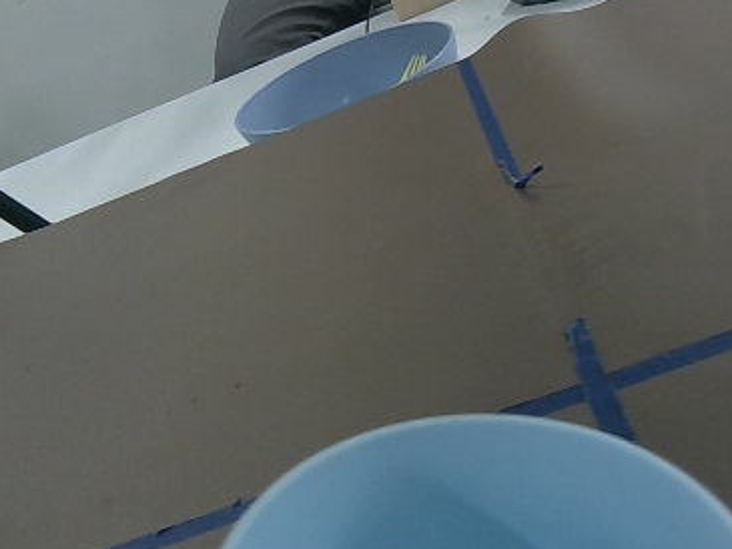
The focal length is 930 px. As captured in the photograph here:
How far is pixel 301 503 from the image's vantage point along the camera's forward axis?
0.163 meters

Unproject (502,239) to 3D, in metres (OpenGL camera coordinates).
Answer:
(0.063, 0.016, -0.425)

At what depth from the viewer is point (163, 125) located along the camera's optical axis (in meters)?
1.258

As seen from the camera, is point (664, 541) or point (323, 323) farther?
point (323, 323)

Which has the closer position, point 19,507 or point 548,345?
point 548,345

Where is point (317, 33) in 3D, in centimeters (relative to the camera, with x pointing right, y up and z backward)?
(-7.2, 36.6, -141.8)

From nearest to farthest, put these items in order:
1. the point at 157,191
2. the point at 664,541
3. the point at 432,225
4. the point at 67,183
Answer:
1. the point at 664,541
2. the point at 432,225
3. the point at 157,191
4. the point at 67,183

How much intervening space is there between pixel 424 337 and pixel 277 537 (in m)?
0.228

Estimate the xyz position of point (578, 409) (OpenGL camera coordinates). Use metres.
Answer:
(0.071, -0.045, -0.309)

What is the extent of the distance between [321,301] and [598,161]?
151 millimetres

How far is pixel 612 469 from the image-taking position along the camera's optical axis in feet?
0.515

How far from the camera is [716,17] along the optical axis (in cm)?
54.1

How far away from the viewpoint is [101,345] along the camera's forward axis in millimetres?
501

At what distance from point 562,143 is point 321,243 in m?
0.138

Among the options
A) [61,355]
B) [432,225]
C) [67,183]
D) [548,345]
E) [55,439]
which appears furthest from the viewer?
[67,183]

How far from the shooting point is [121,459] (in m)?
0.400

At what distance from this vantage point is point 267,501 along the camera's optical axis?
0.159 meters

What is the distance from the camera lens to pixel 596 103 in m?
0.507

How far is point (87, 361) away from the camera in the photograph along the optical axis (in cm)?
49.2

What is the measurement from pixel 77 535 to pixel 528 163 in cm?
27.6

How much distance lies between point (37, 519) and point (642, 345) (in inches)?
9.88

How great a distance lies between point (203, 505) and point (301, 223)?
0.217 metres

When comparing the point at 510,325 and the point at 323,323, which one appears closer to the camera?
the point at 510,325
